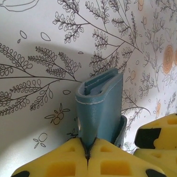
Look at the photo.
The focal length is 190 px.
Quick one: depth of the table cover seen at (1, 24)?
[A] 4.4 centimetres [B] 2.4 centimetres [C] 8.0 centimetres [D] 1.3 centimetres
[C] 8.0 centimetres
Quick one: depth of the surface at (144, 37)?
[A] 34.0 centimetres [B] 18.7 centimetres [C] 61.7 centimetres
[B] 18.7 centimetres
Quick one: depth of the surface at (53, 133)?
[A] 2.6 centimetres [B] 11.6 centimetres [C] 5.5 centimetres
[B] 11.6 centimetres
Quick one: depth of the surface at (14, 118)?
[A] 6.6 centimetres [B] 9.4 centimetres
[B] 9.4 centimetres
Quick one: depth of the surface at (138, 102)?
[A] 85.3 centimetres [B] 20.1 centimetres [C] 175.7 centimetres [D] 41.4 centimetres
[B] 20.1 centimetres
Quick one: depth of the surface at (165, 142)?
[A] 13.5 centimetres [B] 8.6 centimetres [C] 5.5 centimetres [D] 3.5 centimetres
[A] 13.5 centimetres
